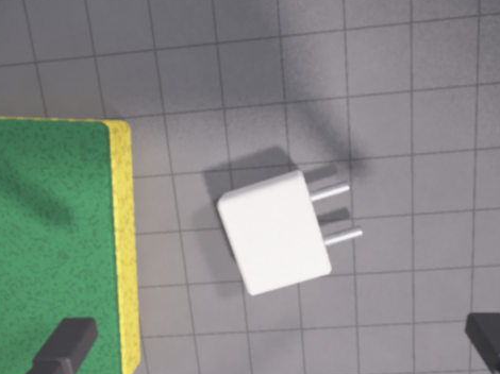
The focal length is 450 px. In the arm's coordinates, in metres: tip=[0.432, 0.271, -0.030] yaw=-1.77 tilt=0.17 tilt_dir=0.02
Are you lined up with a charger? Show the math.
Charger: at (280, 231)
Where the gripper would land: (282, 268)
Error right in the image: about -0.001 m
Error up in the image: about 0.015 m
Image right, in the arm's axes = (cos(yaw), sin(yaw)) = (cos(-1.77), sin(-1.77)) = (-0.198, -0.980)
Image up, in the arm's axes = (-sin(yaw), cos(yaw)) = (0.980, -0.198)
Move = error right * image right + error up * image up = -0.001 * (-0.198, -0.980) + 0.015 * (0.980, -0.198) = (0.015, -0.002) m
Target = tip + move = (0.432, 0.271) + (0.015, -0.002) = (0.447, 0.269) m
Length of the move = sqrt(0.015^2 + (-0.002)^2) = 0.015 m
Lined up (within 0.02 m)? 0.015 < 0.02, so yes
